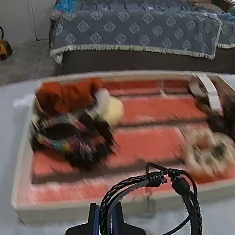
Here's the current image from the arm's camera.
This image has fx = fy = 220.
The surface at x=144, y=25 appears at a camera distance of 1.48 m.
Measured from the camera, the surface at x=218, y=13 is 2.44 m away.
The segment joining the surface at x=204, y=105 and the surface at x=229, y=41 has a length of 1.67 m.
